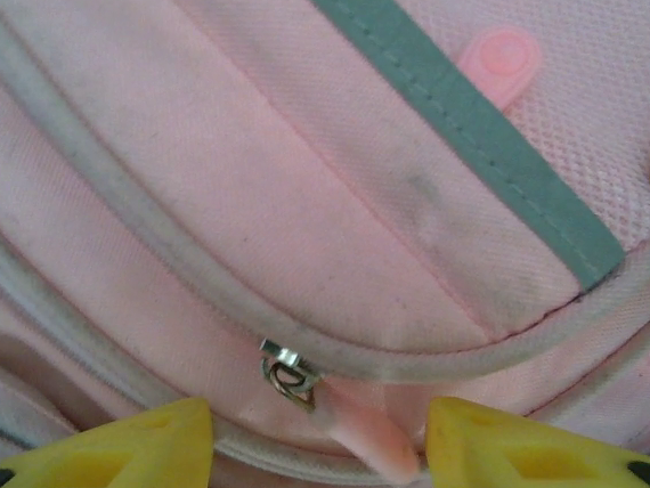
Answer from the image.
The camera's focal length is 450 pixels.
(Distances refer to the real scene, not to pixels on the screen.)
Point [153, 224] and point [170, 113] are 0.021 metres apart.
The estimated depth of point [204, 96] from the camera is 0.086 metres.
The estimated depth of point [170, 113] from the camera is 0.085 metres.
